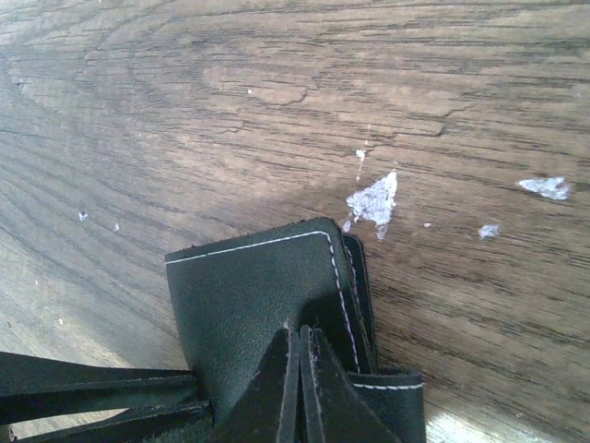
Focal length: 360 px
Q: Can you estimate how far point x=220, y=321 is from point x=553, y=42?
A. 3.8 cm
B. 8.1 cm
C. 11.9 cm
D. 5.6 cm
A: C
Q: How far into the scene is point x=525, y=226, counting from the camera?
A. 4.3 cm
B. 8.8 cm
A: B
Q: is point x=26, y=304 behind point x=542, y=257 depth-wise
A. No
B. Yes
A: B
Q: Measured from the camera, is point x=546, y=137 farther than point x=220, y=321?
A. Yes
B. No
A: B
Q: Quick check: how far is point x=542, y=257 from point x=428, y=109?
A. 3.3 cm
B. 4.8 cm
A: B
